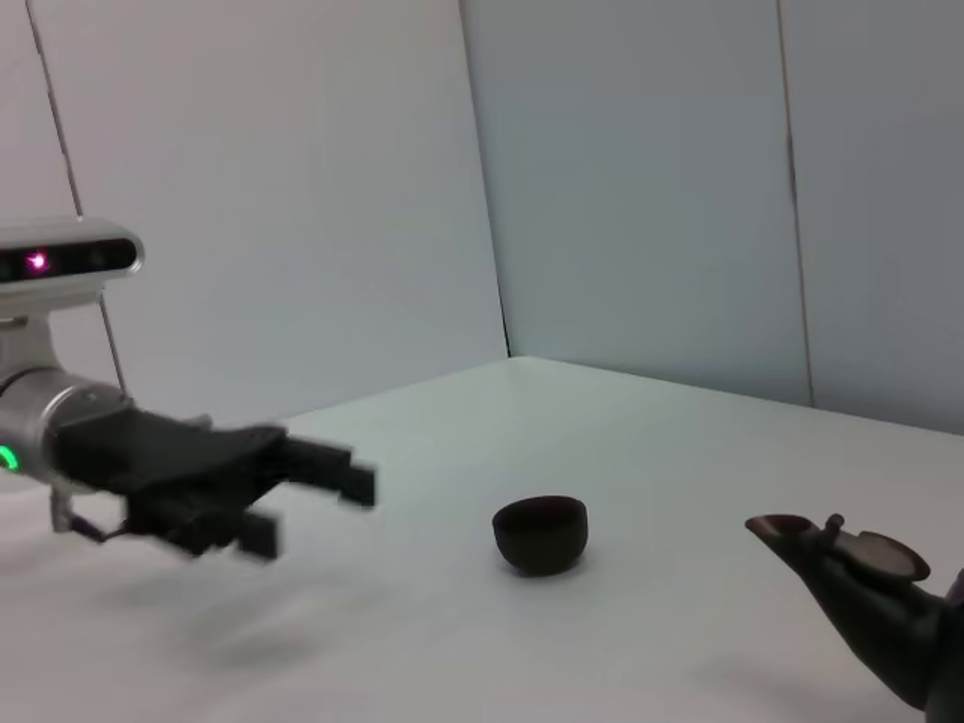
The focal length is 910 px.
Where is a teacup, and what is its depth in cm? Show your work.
Pixel: (541, 533)
Opposite edges: (494, 536), (588, 536)
Apparent size = 588 - 494 = 94 px
True size ≈ 4.9 cm
Depth = focal length · true size / apparent size = 910 · 4.9 / 94 = 47.4 cm
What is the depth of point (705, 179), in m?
0.74
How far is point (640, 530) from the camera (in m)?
0.51
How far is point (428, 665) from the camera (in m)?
0.41
